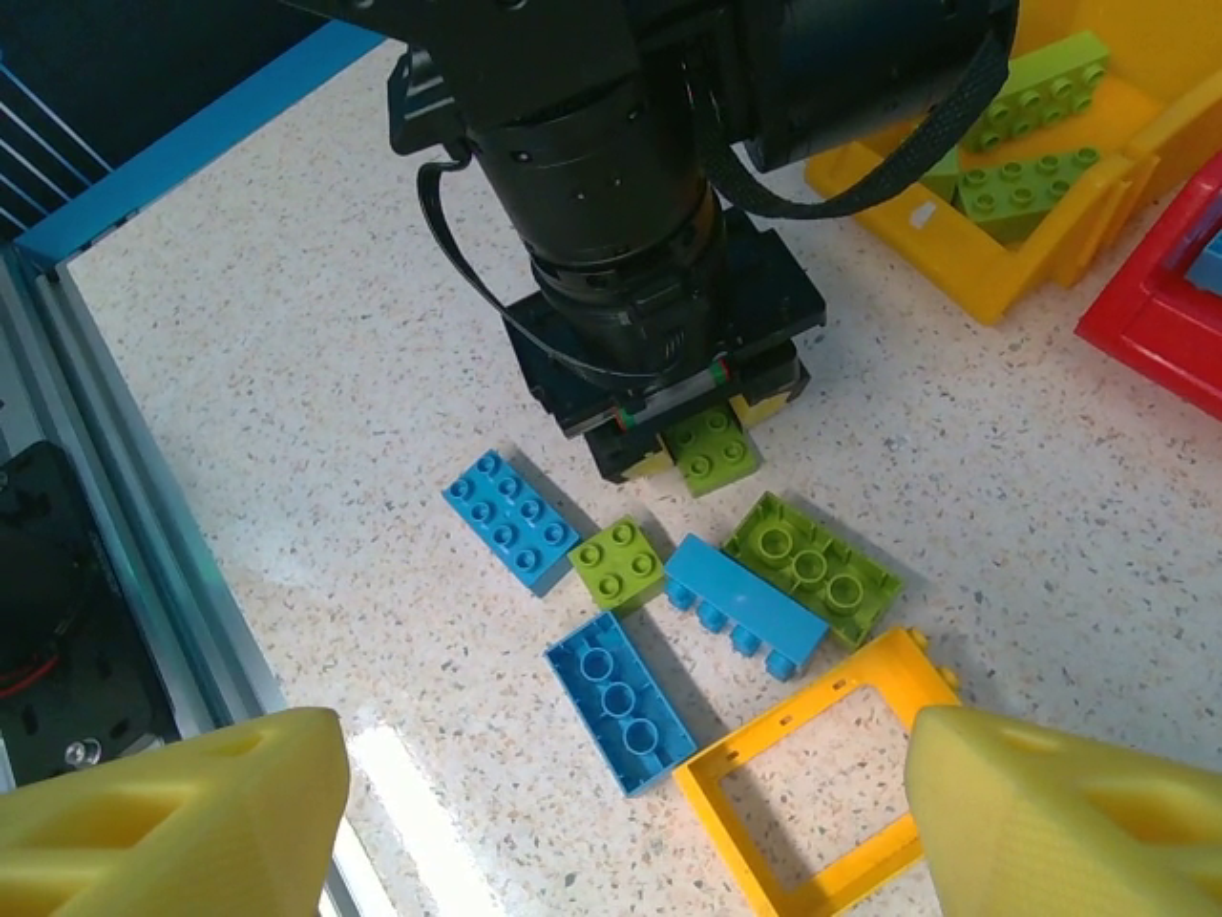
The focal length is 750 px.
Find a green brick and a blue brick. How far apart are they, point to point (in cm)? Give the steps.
Green brick: at (783, 545), depth: about 30.1 cm
Blue brick: at (631, 717), depth: about 28.3 cm
Gap in the image plane: about 8.8 cm
Depth gap = 30.1 - 28.3 = 1.8 cm
Total distance = sqrt(gap in the image plane^2 + depth gap^2) = sqrt(8.8^2 + 1.8^2) = 9.0 cm
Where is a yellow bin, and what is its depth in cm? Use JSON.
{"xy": [1165, 46], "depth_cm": 34.8}
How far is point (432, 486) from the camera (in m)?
0.366
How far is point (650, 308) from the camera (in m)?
0.215
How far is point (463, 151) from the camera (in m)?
0.189
